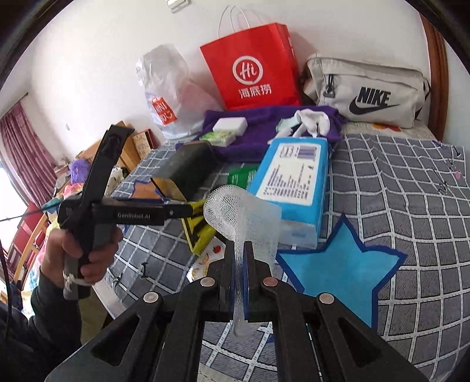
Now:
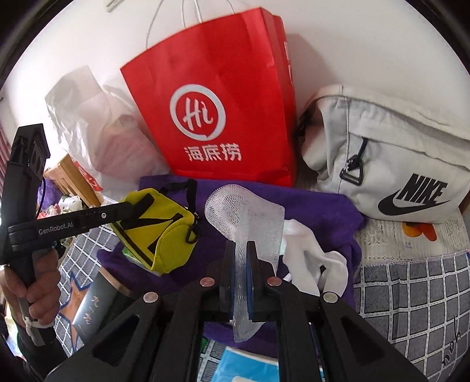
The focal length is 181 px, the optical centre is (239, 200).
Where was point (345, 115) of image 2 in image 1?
[320, 66]
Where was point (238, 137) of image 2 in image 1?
[269, 81]
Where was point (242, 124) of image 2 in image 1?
[271, 73]
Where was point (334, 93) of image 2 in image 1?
[313, 57]
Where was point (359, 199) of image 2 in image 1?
[337, 107]
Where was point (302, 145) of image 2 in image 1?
[304, 86]
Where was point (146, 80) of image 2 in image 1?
[218, 53]
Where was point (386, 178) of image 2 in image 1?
[347, 91]
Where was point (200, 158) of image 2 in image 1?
[248, 95]
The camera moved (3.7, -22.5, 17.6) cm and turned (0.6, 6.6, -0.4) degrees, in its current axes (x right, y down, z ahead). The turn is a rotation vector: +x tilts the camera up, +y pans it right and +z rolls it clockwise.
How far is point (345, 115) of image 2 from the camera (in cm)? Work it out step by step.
In image 1: (320, 66)
Lens distortion: too large to triangulate
Depth by eye: about 17.3 cm
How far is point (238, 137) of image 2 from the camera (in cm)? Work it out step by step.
In image 1: (269, 81)
Lens distortion: too large to triangulate
Depth by eye: about 22.8 cm
